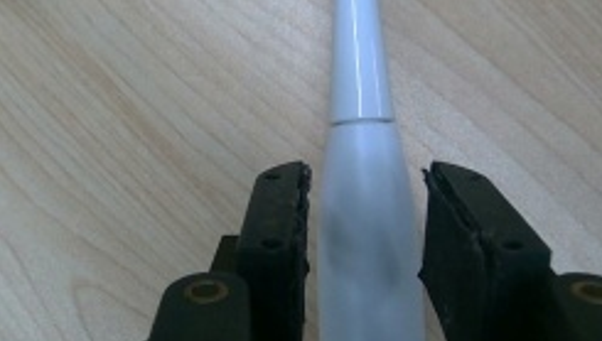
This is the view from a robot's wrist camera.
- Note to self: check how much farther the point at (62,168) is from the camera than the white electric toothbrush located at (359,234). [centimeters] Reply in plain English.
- Behind the white electric toothbrush located at (359,234), at a greater camera distance, sits the point at (62,168), by 4.5 centimetres.
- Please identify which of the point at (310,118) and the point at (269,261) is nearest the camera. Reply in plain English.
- Of the two, the point at (310,118) and the point at (269,261), the one nearest the camera is the point at (269,261).
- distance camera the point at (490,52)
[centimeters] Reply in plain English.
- Measured from the camera, the point at (490,52) is 13.6 centimetres away.
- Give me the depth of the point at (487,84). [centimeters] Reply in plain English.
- The point at (487,84) sits 13.6 centimetres from the camera.
